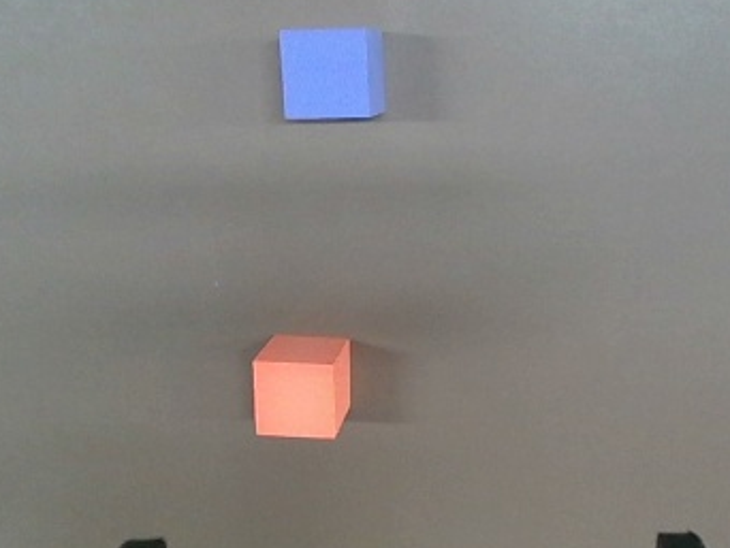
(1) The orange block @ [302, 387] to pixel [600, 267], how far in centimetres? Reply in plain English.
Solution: The orange block @ [302, 387] and pixel [600, 267] sit about 24.3 centimeters from each other.
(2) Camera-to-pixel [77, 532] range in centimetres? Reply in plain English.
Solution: The camera is separated from pixel [77, 532] by 77.7 centimeters.
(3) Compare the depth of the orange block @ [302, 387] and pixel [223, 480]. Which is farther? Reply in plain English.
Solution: Checking the orange block @ [302, 387] against pixel [223, 480], the farther from the camera turns out to be pixel [223, 480].
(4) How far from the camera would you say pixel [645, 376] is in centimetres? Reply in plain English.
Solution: Pixel [645, 376] sits 63.5 centimeters from the camera.
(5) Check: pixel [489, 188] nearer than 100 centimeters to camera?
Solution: yes
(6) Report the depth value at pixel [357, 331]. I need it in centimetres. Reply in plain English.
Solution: In camera coordinates, pixel [357, 331] has a depth of 67.2 centimeters.
